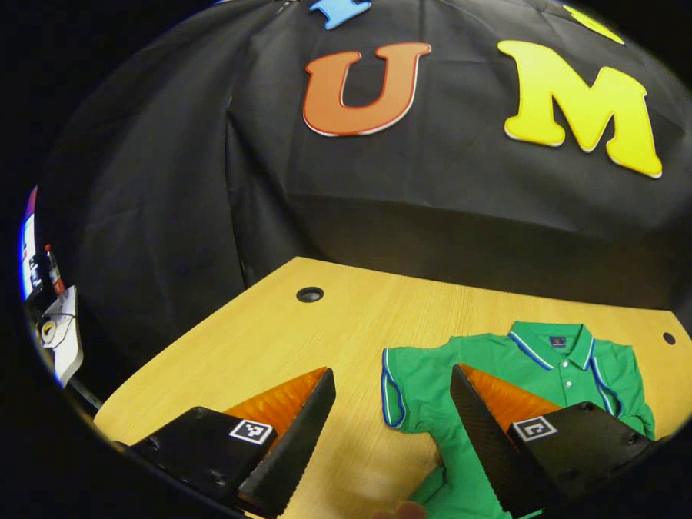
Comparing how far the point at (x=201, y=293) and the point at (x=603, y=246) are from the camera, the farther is the point at (x=201, y=293).
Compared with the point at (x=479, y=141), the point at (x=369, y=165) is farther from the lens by 11.6 cm.
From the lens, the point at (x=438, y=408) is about 20.2 cm away.
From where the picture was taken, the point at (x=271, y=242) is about 65.0 cm away.
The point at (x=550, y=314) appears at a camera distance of 32.7 cm.
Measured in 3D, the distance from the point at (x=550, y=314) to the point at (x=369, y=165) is 48.0 cm.
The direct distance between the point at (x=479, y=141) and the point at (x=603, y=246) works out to 32.3 cm.
